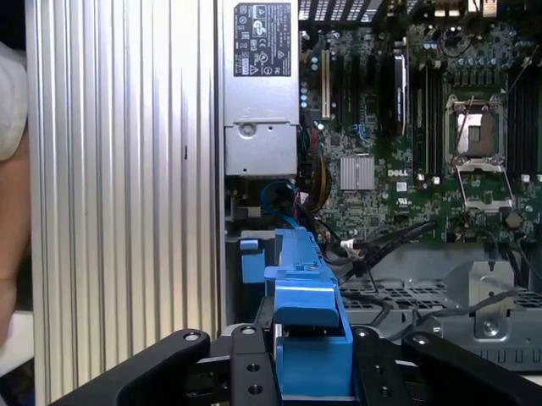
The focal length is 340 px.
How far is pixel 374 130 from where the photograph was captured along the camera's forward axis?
0.435 metres

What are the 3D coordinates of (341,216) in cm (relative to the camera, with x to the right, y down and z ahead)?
(9.2, 1.4, 44.0)

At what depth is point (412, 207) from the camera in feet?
1.439

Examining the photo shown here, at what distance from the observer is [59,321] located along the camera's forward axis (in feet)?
1.532

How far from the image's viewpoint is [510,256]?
44.4cm

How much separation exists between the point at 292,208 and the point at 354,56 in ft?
0.731

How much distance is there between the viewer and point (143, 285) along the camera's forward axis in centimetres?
46.4

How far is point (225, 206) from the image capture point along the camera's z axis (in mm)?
318

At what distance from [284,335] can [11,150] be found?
0.548 metres

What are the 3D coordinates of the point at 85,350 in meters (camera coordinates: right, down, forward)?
(-0.261, 0.203, 0.466)

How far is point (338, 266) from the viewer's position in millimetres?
445

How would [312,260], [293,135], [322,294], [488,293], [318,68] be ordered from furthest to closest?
[318,68], [488,293], [293,135], [312,260], [322,294]

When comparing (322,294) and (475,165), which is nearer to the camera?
(322,294)

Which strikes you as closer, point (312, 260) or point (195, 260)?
point (312, 260)

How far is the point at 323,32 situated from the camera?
16.84 inches

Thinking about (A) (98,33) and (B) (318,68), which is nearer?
(B) (318,68)

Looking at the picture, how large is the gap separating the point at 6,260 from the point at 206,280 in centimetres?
35.6

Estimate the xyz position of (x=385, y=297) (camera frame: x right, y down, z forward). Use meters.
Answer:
(0.140, 0.111, 0.408)

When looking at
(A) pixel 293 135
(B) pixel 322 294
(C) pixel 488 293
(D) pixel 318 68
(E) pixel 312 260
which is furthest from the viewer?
(D) pixel 318 68

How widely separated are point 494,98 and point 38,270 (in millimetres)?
661

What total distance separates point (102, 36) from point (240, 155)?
0.322 metres

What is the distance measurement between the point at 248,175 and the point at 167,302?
10.37 inches

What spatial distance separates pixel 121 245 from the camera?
0.461 meters
